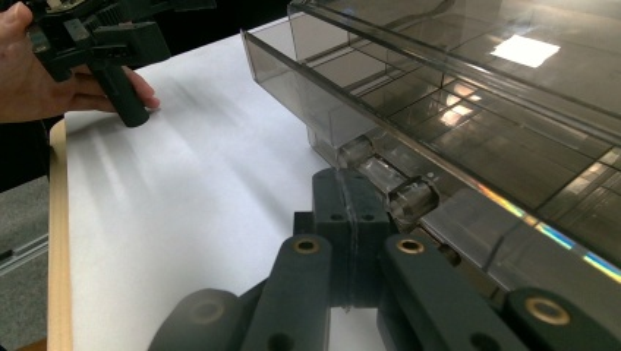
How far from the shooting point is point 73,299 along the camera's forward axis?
0.18 m

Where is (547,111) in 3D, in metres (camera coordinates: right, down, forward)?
(0.065, -0.017, 0.086)

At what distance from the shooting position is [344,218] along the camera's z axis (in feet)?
0.25

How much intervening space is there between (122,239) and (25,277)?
1.21 meters

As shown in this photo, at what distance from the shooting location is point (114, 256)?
19.9 centimetres

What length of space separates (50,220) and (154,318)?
0.16 m

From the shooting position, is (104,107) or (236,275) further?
(104,107)

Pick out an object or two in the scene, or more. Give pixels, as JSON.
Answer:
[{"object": "clear drawer handle", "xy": [399, 192]}]

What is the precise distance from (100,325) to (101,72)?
0.652 feet

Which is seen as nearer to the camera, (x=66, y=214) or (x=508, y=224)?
(x=508, y=224)

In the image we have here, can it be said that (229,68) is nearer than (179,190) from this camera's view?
No

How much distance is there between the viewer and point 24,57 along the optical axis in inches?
9.78

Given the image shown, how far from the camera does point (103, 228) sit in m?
0.22

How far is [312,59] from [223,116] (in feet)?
0.44

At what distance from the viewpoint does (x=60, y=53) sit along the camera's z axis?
7.63 inches

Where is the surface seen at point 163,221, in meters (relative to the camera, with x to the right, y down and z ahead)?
(-0.099, 0.031, 0.214)

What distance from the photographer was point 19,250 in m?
1.13

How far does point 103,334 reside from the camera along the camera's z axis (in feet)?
0.54
